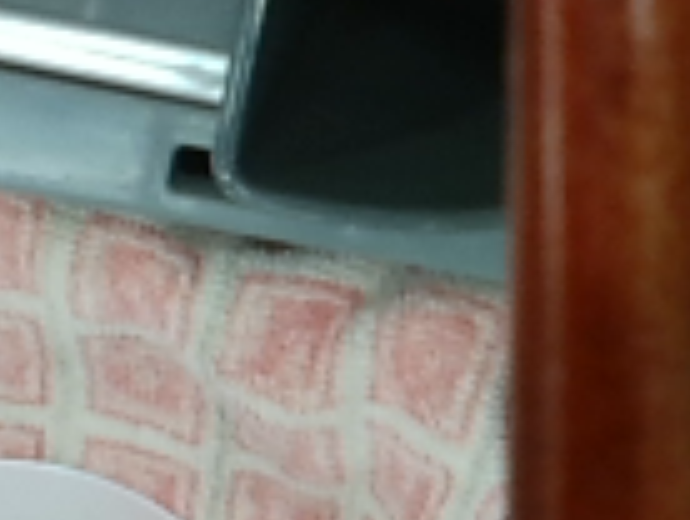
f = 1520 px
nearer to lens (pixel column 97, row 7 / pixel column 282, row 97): Pixel column 282, row 97.
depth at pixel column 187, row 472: 23.1cm.
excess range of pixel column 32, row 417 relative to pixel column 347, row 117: 7.2cm.
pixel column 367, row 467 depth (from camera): 21.7cm.
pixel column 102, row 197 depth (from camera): 18.3cm.
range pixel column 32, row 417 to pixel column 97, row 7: 7.4cm.
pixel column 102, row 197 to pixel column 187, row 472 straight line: 6.1cm.
